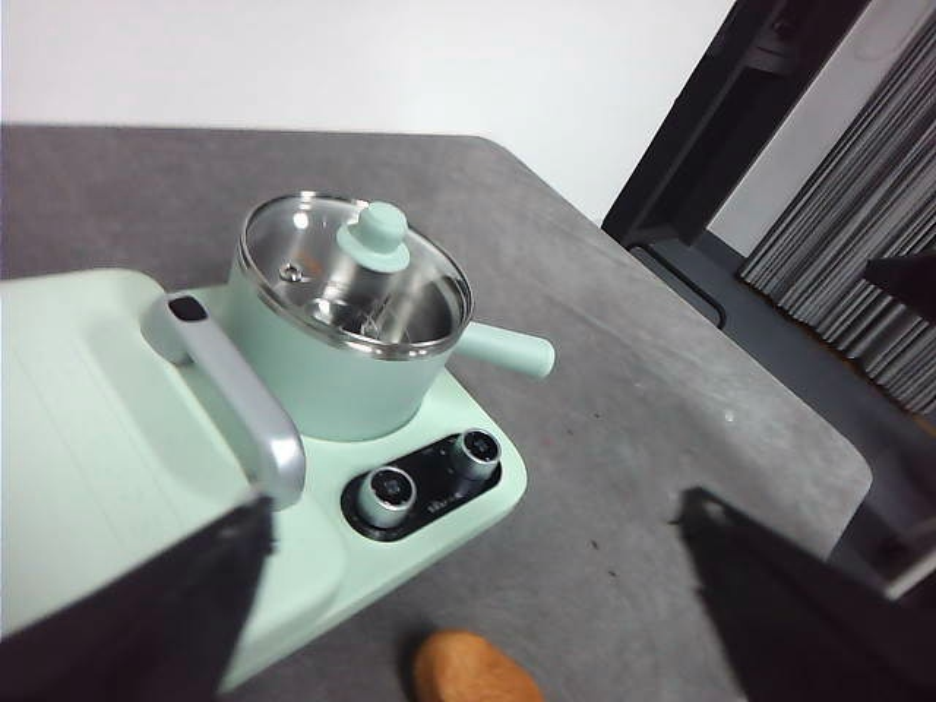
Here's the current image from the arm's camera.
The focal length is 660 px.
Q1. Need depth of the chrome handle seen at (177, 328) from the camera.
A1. 356 mm.

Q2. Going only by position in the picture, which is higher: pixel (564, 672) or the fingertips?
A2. The fingertips.

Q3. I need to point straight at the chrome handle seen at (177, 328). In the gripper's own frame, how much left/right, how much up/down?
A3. Left: 162 mm / down: 42 mm.

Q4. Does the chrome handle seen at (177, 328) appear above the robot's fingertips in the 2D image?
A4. Yes.

